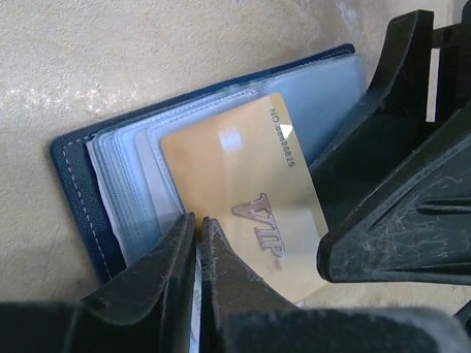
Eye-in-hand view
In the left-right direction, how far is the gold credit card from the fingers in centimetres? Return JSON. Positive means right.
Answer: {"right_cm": 1.5}
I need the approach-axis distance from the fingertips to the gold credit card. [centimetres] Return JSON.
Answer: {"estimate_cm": 2.3}
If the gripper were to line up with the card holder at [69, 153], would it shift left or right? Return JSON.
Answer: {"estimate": "left"}
